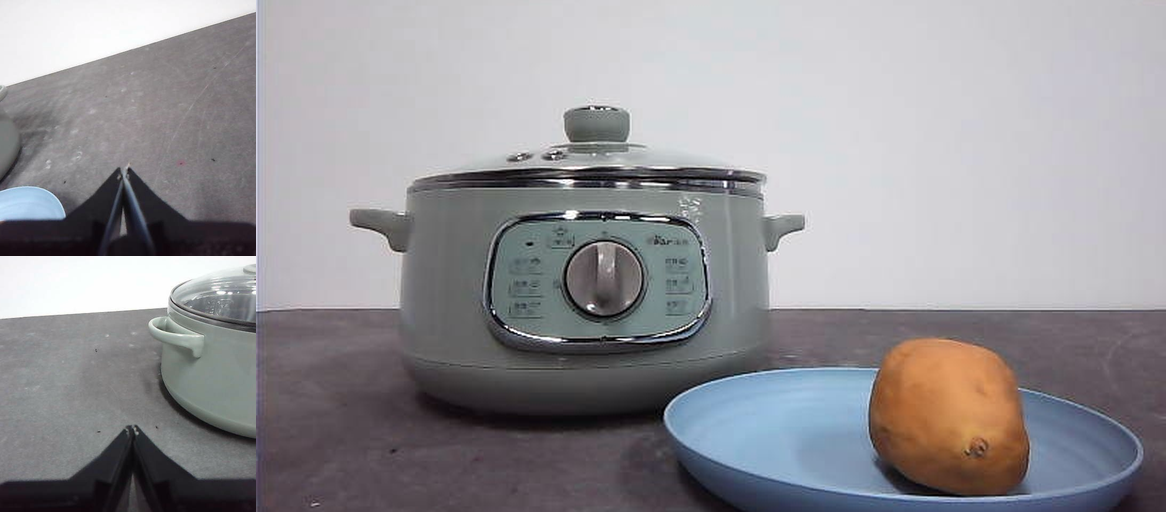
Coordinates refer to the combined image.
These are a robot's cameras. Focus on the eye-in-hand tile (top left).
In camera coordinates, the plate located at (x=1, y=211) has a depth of 303 millimetres.
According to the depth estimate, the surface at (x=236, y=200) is 230 millimetres from the camera.
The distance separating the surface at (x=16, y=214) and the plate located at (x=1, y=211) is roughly 23 millimetres.
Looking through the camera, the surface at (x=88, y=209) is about 84 millimetres away.
